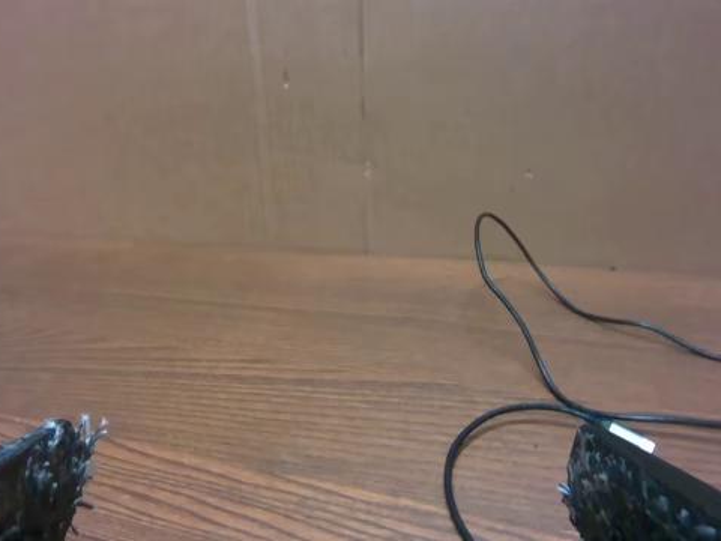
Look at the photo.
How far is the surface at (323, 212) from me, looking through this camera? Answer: Around 65.7 cm.
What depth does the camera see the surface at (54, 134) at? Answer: Around 71.7 cm.
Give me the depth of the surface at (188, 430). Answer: Around 36.5 cm.
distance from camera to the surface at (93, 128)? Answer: Around 69.5 cm.
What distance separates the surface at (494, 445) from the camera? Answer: Around 34.3 cm.
